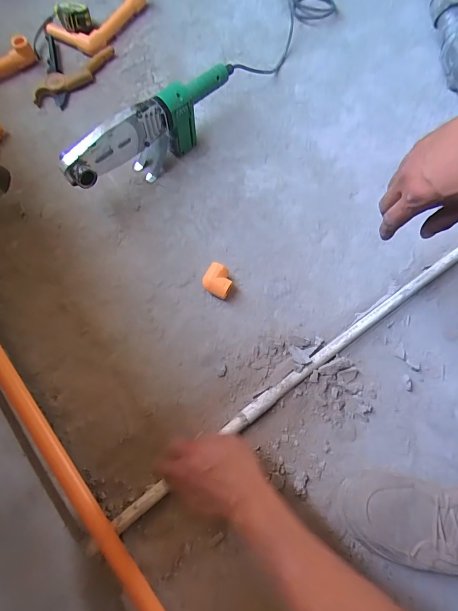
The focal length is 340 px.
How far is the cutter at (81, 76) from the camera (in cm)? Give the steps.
Edge pixels: (37, 107), (110, 45)
True span parallel to the image plane ≈ 20.9 cm
Apparent span = √((110 − 37)² + (107 − 45)²) = 96 px
Distance from the camera = focal length × true span ÷ apparent span = 340 × 20.9 ÷ 96 = 74.0 cm
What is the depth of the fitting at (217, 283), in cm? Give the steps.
Edge pixels: (225, 266), (209, 293)
True span parallel to the image plane ≈ 5.5 cm
Apparent span = √((225 − 209)² + (293 − 266)²) = 31 px
Distance from the camera = focal length × true span ÷ apparent span = 340 × 5.5 ÷ 31 = 60.3 cm
